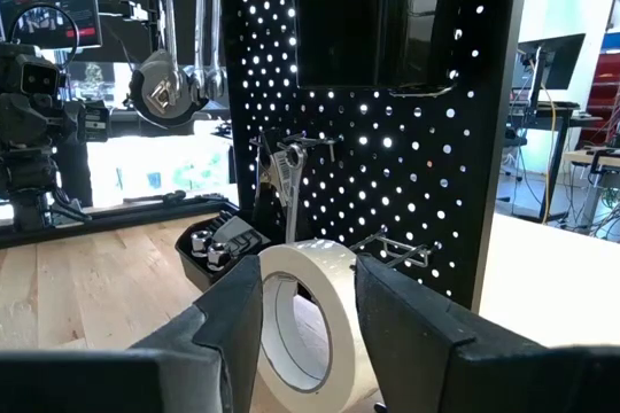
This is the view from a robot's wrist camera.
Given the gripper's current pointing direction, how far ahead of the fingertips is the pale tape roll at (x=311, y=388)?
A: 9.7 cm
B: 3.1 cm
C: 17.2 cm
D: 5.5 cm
A: 9.7 cm
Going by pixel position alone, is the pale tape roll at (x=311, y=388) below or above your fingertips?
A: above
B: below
B: below
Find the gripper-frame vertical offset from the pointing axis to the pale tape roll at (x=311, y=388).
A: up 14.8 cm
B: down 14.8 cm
B: down 14.8 cm
